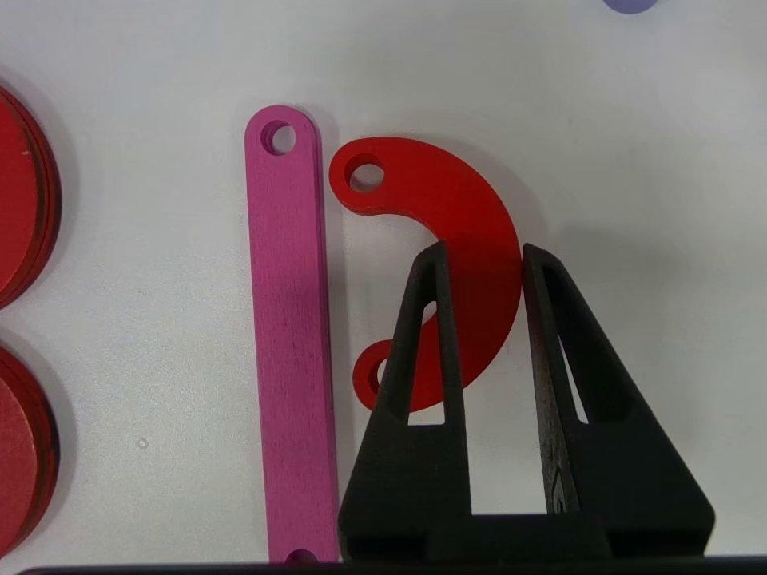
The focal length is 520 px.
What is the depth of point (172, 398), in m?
0.144
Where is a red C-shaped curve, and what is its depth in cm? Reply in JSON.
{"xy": [456, 196], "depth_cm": 12.4}
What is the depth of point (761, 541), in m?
0.142
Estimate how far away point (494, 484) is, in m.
0.143
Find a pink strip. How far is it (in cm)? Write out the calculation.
Location: (288, 320)
Endpoints: (254, 335), (329, 331)
Apparent size = √((329 - 254)² + (335 - 331)²) = 75 px
Physical size ≈ 2.0 cm
Distance = focal length × physical size / apparent size = 520 × 2.0 / 75 = 13.9 cm
